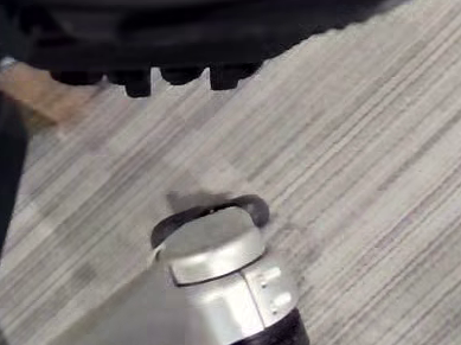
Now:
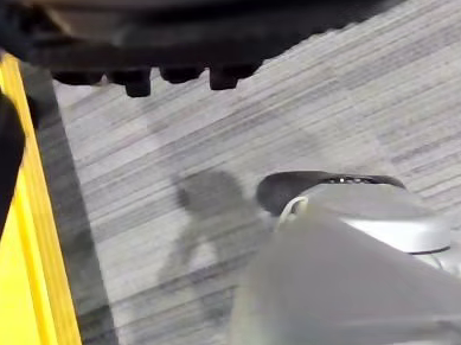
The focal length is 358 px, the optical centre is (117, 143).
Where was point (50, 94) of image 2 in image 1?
out of view
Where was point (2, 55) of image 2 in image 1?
on the gripper
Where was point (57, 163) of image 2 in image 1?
out of view
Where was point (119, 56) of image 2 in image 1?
on the gripper
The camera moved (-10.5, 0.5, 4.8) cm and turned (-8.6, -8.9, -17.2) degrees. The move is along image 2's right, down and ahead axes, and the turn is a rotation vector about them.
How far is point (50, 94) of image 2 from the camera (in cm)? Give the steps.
Same point in image 1: out of view, so can't triangulate
Depth ≈ 81.3 cm
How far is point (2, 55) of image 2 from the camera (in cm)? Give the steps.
Same point in image 1: it moves with the camera, so can't triangulate
Depth ≈ 6.1 cm
